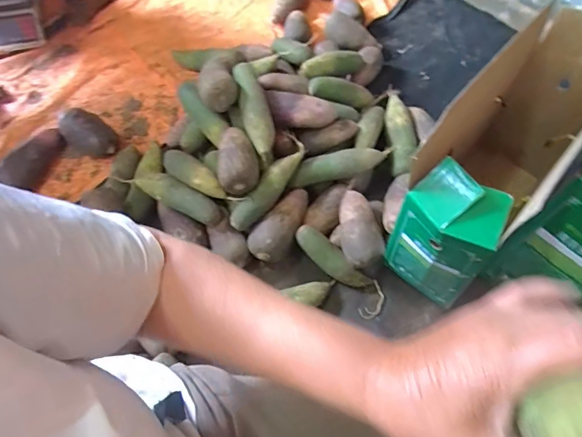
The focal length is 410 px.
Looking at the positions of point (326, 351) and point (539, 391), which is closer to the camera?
point (539, 391)

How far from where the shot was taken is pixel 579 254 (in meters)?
0.570

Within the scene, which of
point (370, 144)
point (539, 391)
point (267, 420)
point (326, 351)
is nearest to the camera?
point (539, 391)

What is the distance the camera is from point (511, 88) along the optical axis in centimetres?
69.8

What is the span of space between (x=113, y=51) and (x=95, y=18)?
0.135m

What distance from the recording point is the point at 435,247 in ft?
1.862

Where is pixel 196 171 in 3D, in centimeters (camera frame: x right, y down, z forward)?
(-17.9, -8.9, 78.1)

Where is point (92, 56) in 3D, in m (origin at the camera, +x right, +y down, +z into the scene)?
(-0.509, -0.416, 1.054)

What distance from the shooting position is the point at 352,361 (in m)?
0.252

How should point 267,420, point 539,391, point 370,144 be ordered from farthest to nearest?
point 370,144, point 267,420, point 539,391

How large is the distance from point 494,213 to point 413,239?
0.129 m

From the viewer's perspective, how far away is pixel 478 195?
49.9 centimetres

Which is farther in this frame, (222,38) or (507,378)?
(222,38)

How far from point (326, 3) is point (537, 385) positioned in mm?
1181

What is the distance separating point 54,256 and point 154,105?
86.9 centimetres

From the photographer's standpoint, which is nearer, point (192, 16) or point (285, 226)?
point (285, 226)

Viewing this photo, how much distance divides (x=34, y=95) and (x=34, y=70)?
0.076m

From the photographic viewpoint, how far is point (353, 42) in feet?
3.410

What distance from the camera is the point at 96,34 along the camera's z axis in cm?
109.1

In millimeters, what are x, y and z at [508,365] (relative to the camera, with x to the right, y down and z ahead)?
(104, 70, 195)

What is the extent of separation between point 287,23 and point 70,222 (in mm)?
969

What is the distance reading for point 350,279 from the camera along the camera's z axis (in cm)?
79.7

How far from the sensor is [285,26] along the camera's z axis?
106.2cm
